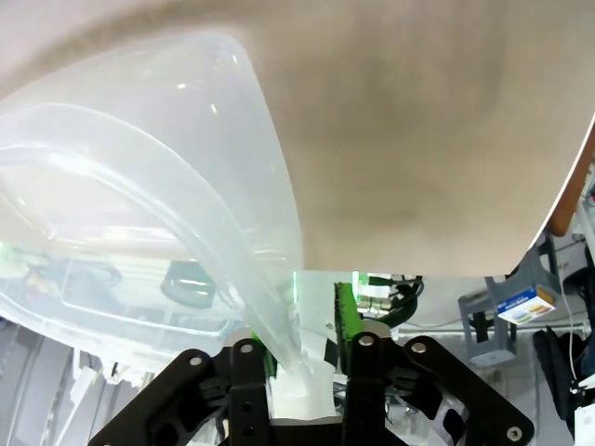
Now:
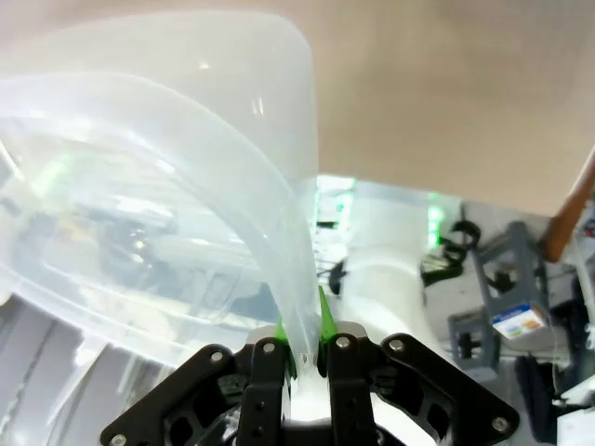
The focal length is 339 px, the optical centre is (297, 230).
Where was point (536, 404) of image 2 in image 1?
[559, 382]
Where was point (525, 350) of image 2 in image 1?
[542, 324]
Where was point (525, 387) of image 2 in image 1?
[546, 364]
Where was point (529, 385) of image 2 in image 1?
[550, 361]
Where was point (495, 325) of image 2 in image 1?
[500, 315]
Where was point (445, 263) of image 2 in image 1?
[391, 305]
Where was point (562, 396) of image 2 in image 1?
[580, 384]
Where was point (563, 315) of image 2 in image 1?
[580, 283]
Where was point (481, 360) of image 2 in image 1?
[496, 342]
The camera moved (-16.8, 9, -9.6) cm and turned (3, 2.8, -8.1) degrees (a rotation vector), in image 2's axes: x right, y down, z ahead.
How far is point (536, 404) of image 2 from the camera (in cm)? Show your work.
Same point in image 1: (559, 382)
Lens distortion: too large to triangulate
Estimated depth ≈ 155.6 cm
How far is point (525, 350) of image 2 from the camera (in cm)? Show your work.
Same point in image 1: (542, 324)
Lens distortion: too large to triangulate
Estimated depth ≈ 192.7 cm
